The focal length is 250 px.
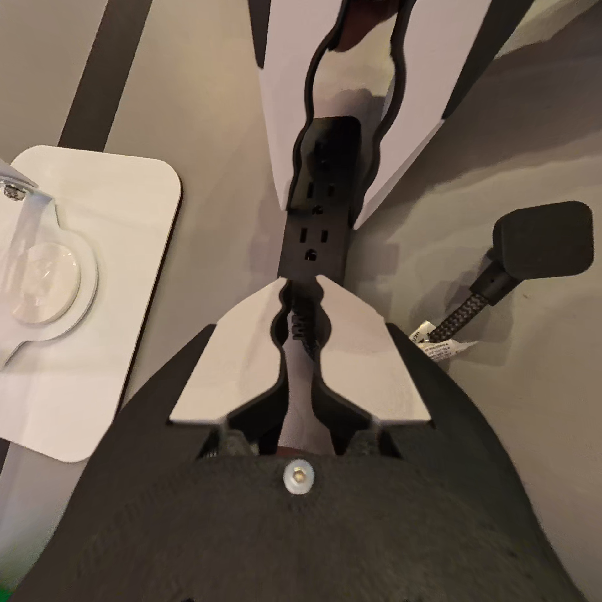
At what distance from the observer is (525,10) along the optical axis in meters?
0.08

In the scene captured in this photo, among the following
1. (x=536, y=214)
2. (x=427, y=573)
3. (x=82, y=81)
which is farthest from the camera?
(x=82, y=81)

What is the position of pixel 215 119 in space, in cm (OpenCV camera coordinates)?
(-6.8, -14.5, 20.1)

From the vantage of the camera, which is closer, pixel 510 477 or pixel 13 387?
pixel 510 477

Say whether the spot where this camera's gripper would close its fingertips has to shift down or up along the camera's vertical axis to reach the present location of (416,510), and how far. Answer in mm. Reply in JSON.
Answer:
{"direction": "down", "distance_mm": 48}

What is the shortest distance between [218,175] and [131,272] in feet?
0.32

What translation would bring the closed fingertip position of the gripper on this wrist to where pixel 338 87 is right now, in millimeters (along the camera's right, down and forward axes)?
(28, -150, 48)

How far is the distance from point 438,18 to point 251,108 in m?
0.15

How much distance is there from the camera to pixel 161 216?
0.19 meters

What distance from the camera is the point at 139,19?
0.23 meters

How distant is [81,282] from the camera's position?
0.614ft

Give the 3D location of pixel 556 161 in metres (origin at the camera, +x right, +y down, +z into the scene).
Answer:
(0.163, -0.089, 0.161)

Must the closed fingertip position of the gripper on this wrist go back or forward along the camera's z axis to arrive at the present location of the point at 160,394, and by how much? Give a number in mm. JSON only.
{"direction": "back", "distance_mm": 74}

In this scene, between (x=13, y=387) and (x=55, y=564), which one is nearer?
(x=55, y=564)

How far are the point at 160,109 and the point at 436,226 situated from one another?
0.24 m

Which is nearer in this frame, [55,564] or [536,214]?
[55,564]

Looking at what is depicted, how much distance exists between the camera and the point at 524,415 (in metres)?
0.14

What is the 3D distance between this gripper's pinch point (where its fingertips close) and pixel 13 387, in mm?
230

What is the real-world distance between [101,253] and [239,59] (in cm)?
19.1

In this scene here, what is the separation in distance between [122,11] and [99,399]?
0.34m

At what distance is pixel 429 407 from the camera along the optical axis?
0.07 m

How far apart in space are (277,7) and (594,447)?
255mm

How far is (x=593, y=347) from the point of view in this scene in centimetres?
14.4

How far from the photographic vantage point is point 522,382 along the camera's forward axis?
14.6 cm

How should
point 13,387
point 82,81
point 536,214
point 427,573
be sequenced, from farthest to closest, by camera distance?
point 82,81, point 13,387, point 536,214, point 427,573

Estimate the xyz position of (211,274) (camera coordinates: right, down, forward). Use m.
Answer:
(-0.065, -0.019, 0.183)

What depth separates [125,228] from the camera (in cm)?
19.4
